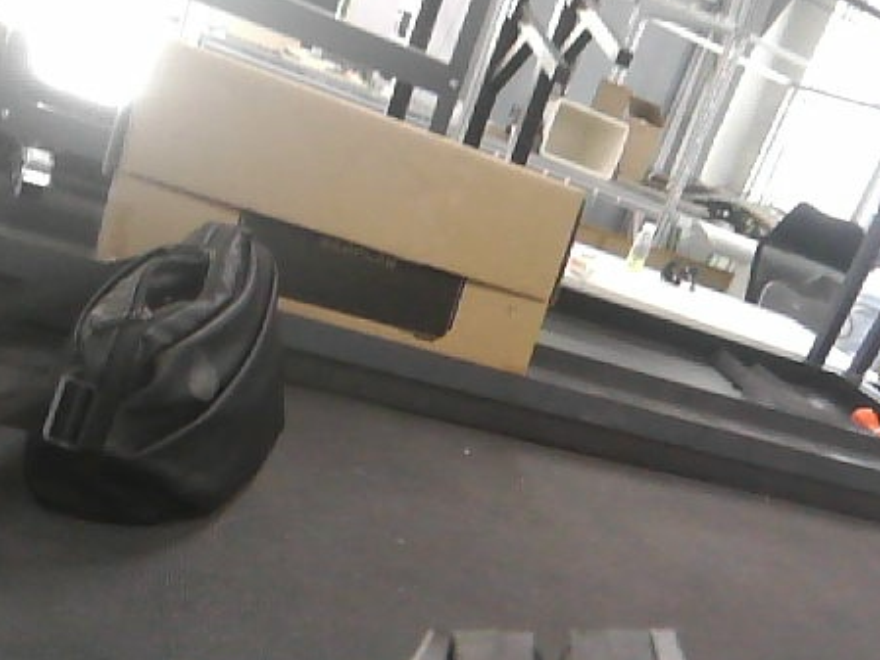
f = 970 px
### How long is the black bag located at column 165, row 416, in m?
Roughly 0.225 metres

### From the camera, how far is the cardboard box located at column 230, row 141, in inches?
Roughly 39.5 inches

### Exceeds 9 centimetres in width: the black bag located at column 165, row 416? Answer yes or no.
Yes

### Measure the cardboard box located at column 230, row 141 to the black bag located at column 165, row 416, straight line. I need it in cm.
Roughly 40.9 centimetres

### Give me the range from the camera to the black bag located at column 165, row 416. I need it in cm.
Roughly 71.1 centimetres

